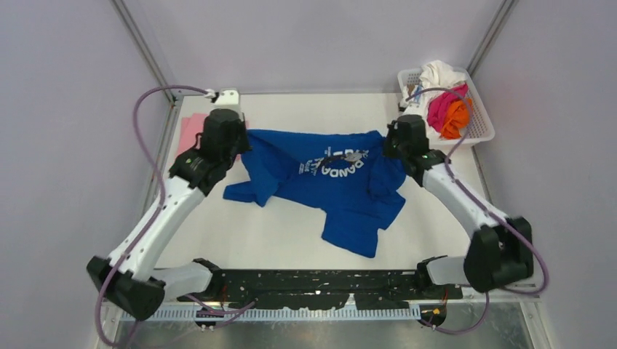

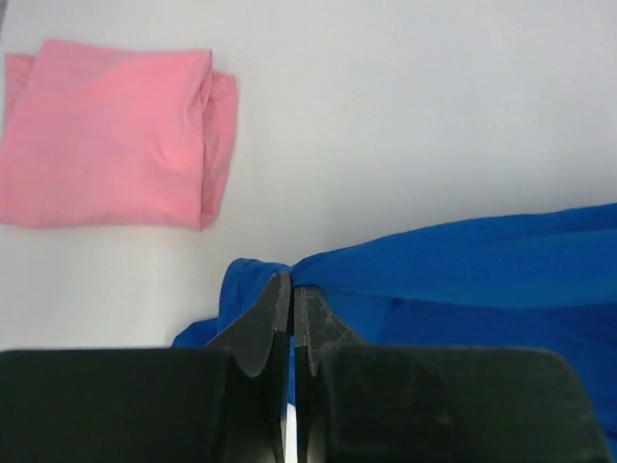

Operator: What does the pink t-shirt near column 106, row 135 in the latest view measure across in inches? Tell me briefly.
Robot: Probably around 9.5 in.
